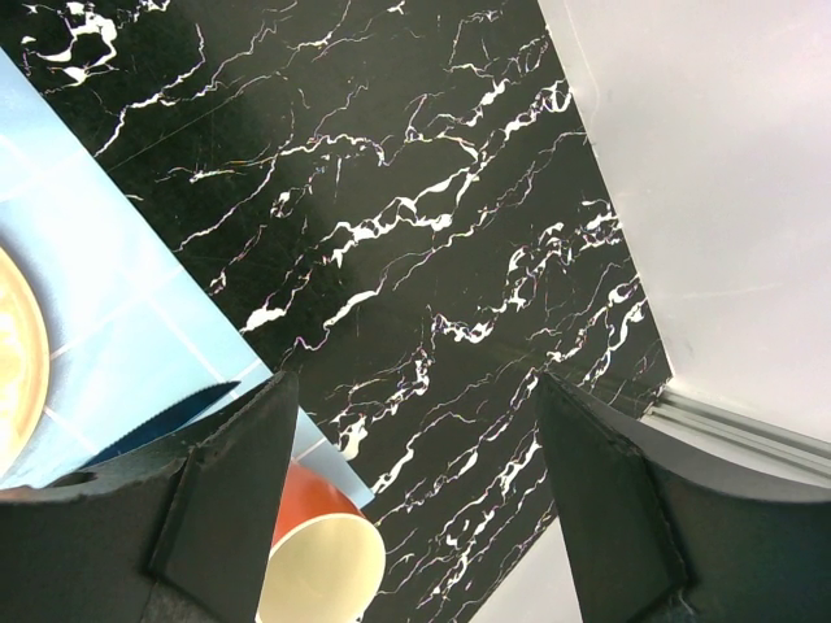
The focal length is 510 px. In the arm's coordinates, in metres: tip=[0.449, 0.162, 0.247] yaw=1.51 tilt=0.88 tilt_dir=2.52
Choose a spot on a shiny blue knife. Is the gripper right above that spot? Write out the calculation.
Shiny blue knife: pixel (172, 415)
Going straight down, the gripper lands at: (233, 301)
Offset right in the image ≈ -0.044 m
Offset up in the image ≈ -0.073 m
Image right, in the arm's axes = (cos(yaw), sin(yaw)) = (cos(1.51), sin(1.51)) = (0.061, 0.998)
Image up, in the arm's axes = (-sin(yaw), cos(yaw)) = (-0.998, 0.061)
Move = offset right × image right + offset up × image up = -0.044 × (0.061, 0.998) + (-0.073) × (-0.998, 0.061) = (0.070, -0.048) m
Goal = tip + move = (0.449, 0.162) + (0.070, -0.048) = (0.519, 0.114) m
Length of the move = √(0.070² + (-0.048)²) = 0.085 m
Lined up (within 0.02 m)? 0.085 ≥ 0.02, so no
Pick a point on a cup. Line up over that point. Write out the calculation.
Cup: pixel (327, 557)
Going straight down, the gripper lands at: (233, 301)
Offset right in the image ≈ 0.038 m
Offset up in the image ≈ -0.172 m
Image right, in the arm's axes = (cos(yaw), sin(yaw)) = (cos(1.51), sin(1.51)) = (0.061, 0.998)
Image up, in the arm's axes = (-sin(yaw), cos(yaw)) = (-0.998, 0.061)
Move = offset right × image right + offset up × image up = 0.038 × (0.061, 0.998) + (-0.172) × (-0.998, 0.061) = (0.174, 0.027) m
Goal = tip + move = (0.449, 0.162) + (0.174, 0.027) = (0.623, 0.189) m
Length of the move = √(0.174² + 0.027²) = 0.176 m
Already lined up (within 0.02 m)? 0.176 ≥ 0.02, so no
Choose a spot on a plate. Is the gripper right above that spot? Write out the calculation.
Plate: pixel (24, 344)
Going straight down, the gripper lands at: (233, 301)
Offset right in the image ≈ -0.115 m
Offset up in the image ≈ -0.014 m
Image right, in the arm's axes = (cos(yaw), sin(yaw)) = (cos(1.51), sin(1.51)) = (0.061, 0.998)
Image up, in the arm's axes = (-sin(yaw), cos(yaw)) = (-0.998, 0.061)
Move = offset right × image right + offset up × image up = -0.115 × (0.061, 0.998) + (-0.014) × (-0.998, 0.061) = (0.007, -0.116) m
Goal = tip + move = (0.449, 0.162) + (0.007, -0.116) = (0.456, 0.046) m
Length of the move = √(0.007² + (-0.116)²) = 0.116 m
Lined up (within 0.02 m)? 0.116 ≥ 0.02, so no
